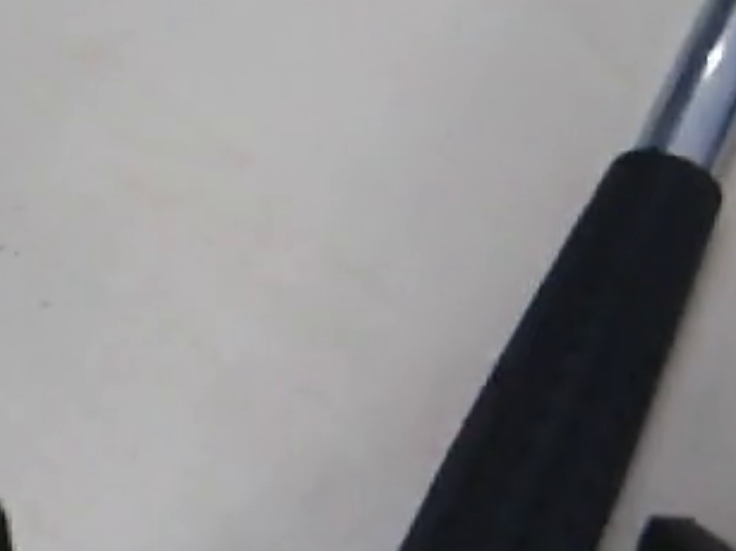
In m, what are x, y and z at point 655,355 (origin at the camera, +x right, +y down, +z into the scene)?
(0.041, 0.012, 0.173)

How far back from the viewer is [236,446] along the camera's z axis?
0.577 feet

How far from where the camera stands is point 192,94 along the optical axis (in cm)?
20.4

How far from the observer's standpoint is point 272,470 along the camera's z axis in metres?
0.17

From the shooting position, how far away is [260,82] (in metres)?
0.20

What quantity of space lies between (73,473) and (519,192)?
8.3 centimetres

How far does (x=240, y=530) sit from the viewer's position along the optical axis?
170mm

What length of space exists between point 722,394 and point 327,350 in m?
0.06

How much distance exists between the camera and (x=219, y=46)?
20.8 centimetres

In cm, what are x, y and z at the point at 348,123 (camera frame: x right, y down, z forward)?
(-0.3, -2.6, 19.9)

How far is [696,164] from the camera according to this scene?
185 millimetres

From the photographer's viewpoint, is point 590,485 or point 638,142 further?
point 638,142

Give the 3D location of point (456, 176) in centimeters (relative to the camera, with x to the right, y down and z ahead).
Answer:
(1.4, -1.6, 19.4)

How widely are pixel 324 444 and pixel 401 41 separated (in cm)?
7.3

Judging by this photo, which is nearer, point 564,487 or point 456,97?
point 564,487

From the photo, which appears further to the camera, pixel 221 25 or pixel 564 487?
pixel 221 25

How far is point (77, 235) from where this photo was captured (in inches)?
7.61

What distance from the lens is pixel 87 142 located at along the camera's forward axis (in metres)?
0.20

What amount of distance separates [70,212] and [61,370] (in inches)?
1.12

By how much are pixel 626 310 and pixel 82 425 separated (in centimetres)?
8.3
